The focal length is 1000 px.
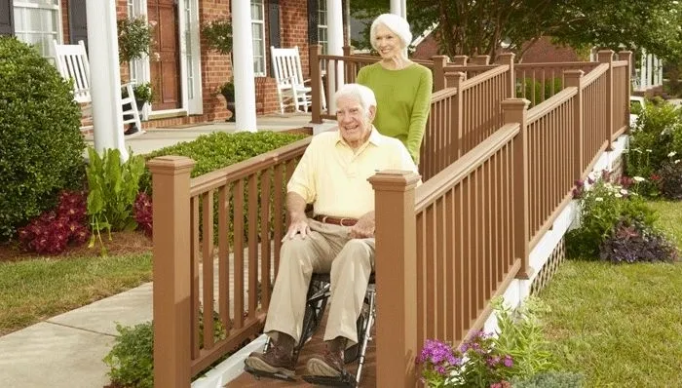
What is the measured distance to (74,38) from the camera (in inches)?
461

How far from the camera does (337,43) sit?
12.6 metres

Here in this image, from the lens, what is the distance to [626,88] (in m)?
11.8

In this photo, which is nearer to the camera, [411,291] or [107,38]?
[411,291]

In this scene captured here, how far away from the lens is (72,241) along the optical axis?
25.3 feet

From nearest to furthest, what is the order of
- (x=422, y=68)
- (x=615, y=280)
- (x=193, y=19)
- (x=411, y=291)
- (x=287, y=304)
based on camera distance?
1. (x=411, y=291)
2. (x=287, y=304)
3. (x=422, y=68)
4. (x=615, y=280)
5. (x=193, y=19)

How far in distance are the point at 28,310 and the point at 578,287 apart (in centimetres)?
366

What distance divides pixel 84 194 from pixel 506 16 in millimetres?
12742

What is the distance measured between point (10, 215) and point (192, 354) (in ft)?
12.5

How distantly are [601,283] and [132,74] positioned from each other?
8045mm

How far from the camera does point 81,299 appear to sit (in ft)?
20.2

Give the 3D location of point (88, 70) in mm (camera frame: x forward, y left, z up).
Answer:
(11398, 2888, 1408)

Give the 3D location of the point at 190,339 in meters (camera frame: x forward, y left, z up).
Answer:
(4.14, 0.62, -0.60)

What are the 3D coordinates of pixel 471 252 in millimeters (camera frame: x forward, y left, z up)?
(4512, -588, -262)

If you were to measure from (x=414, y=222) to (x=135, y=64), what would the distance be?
10.4 m

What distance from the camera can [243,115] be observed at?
9.64m

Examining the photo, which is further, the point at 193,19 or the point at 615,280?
the point at 193,19

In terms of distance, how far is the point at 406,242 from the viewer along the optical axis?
3.46m

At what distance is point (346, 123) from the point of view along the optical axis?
4.62 metres

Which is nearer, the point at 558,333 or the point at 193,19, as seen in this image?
the point at 558,333

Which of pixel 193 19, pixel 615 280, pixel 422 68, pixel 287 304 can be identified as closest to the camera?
pixel 287 304

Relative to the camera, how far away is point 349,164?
467 cm

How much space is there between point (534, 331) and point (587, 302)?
2.56m
